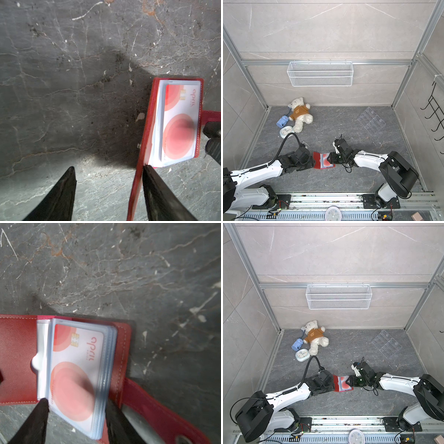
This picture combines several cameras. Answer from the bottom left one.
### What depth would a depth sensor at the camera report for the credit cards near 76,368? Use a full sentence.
The credit cards near 76,368 is at a depth of 4.3 inches.

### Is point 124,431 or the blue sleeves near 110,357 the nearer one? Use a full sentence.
Of the two, point 124,431 and the blue sleeves near 110,357, the one nearest the camera is point 124,431.

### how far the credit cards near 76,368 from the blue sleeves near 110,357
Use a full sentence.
As the crow flies, the credit cards near 76,368 to the blue sleeves near 110,357 is 1.4 inches.

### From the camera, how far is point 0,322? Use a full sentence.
Looking through the camera, point 0,322 is about 4.0 inches away.

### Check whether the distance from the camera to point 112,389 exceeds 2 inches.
Yep

